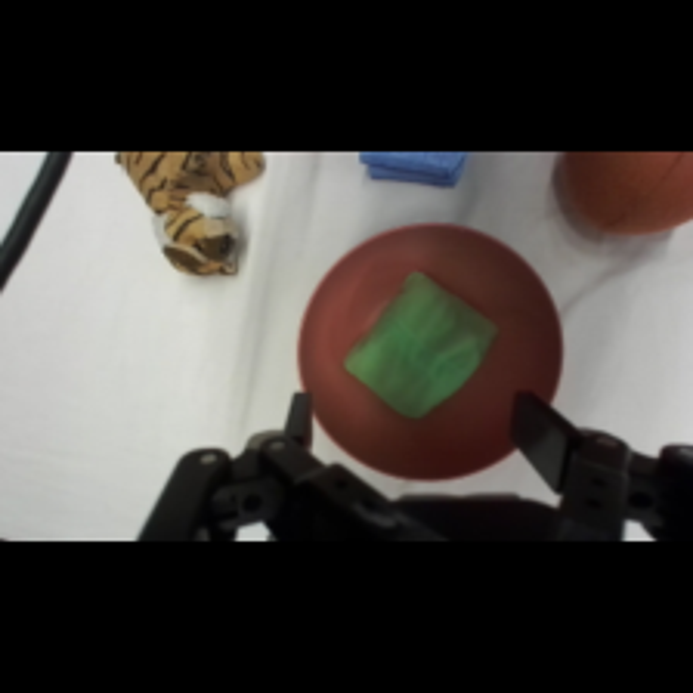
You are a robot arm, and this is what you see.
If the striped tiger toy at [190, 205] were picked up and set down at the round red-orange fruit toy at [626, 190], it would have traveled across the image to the right.
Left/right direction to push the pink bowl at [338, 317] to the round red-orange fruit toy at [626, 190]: right.
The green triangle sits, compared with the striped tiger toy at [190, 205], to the right in the photo.
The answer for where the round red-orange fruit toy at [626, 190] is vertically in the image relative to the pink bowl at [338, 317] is up.
